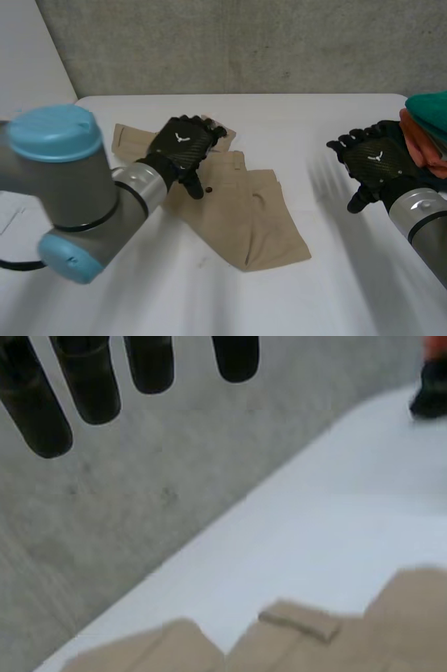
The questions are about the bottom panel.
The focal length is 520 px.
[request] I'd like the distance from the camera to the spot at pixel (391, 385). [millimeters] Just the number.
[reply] 1027
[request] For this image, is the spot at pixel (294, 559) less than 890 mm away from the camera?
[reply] Yes
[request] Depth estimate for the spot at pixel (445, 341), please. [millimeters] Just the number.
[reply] 623
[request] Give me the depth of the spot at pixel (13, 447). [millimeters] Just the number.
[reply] 636
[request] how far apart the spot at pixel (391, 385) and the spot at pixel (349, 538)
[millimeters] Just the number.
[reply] 650
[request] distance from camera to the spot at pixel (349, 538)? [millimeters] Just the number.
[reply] 472
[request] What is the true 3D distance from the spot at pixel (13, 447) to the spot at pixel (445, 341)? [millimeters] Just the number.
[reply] 527
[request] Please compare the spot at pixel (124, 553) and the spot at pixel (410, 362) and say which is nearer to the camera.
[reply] spot at pixel (124, 553)
